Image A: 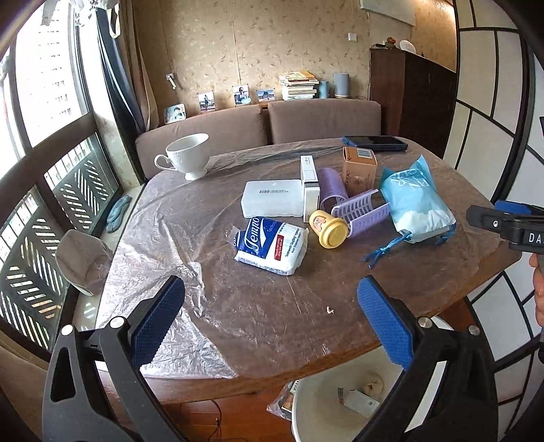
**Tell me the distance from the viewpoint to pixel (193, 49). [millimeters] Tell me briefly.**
The z-distance from the camera to pixel (193, 49) is 1094 millimeters.

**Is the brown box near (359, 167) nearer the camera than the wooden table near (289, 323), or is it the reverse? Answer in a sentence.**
Of the two, the brown box near (359, 167) and the wooden table near (289, 323), the one nearest the camera is the wooden table.

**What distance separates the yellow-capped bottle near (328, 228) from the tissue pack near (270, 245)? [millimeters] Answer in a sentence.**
The direct distance between the yellow-capped bottle near (328, 228) and the tissue pack near (270, 245) works out to 62 millimeters.

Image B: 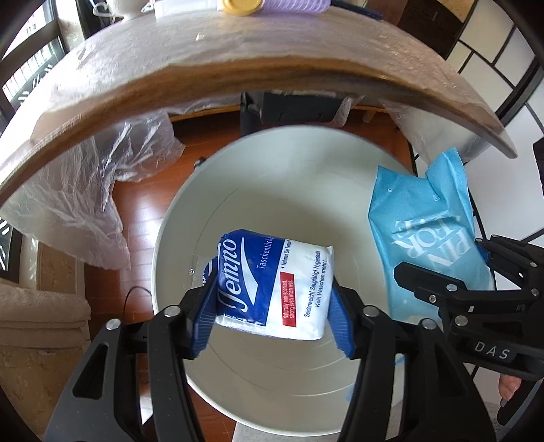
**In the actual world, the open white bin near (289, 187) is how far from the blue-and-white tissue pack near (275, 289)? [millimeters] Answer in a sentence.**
From the open white bin near (289, 187) to the blue-and-white tissue pack near (275, 289) it is 167 millimeters.

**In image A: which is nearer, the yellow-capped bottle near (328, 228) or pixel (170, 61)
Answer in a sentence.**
Of the yellow-capped bottle near (328, 228) and pixel (170, 61), nearest the camera position is the yellow-capped bottle near (328, 228).

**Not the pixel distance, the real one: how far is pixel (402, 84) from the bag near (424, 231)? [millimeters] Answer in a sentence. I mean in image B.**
A straight line from pixel (402, 84) to the bag near (424, 231) would be 90 millimeters long.

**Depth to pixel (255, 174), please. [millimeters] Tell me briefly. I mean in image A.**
Pixel (255, 174) lies at roughly 365 millimeters from the camera.

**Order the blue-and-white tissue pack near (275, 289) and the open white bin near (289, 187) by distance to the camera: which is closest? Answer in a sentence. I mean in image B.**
In the depth comparison of the blue-and-white tissue pack near (275, 289) and the open white bin near (289, 187), the closer one is the blue-and-white tissue pack.

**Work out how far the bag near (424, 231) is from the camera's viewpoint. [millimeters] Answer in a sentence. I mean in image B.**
The distance from the camera to the bag near (424, 231) is 104 millimeters.

